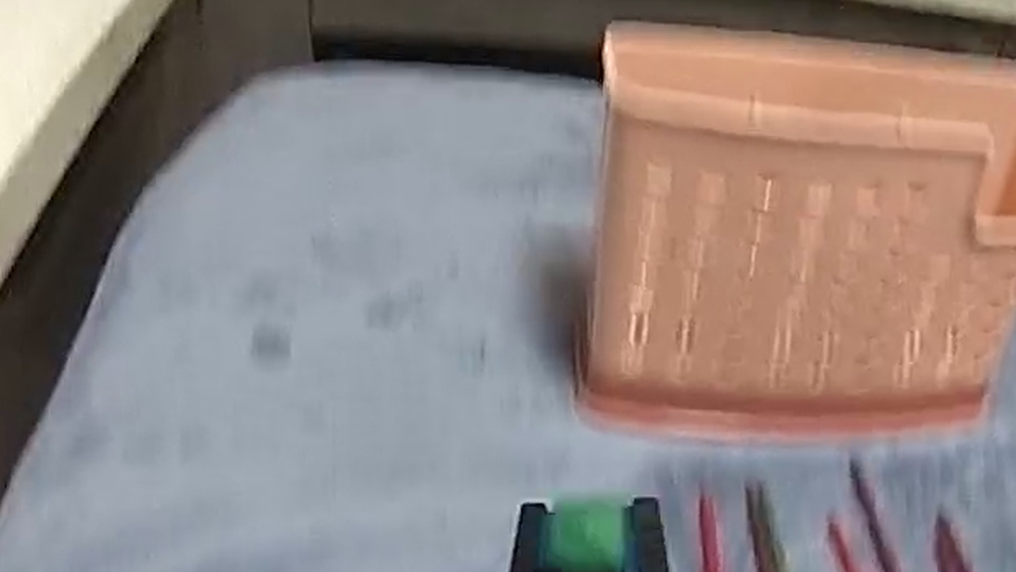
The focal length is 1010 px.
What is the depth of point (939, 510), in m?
0.39
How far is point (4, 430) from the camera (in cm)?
44.4
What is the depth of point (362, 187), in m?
0.53
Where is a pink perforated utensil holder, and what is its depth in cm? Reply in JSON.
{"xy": [811, 254], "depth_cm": 36.2}
